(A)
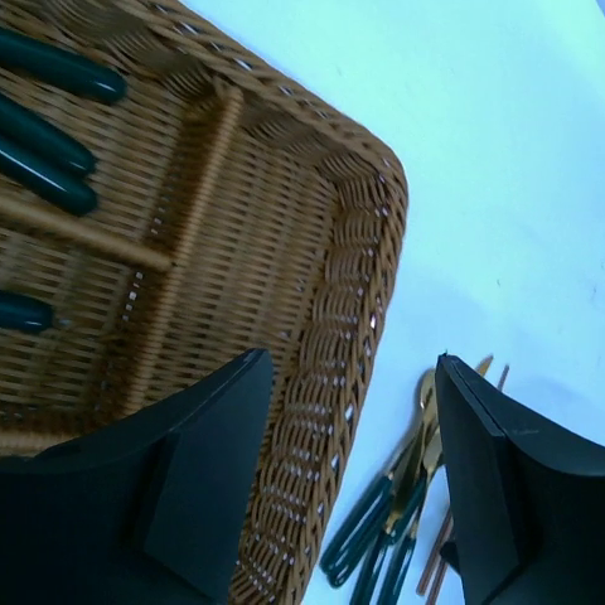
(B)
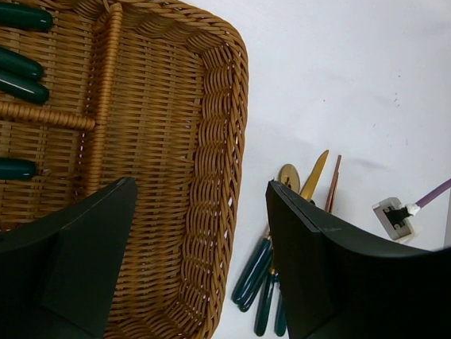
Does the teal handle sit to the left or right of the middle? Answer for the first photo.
Left.
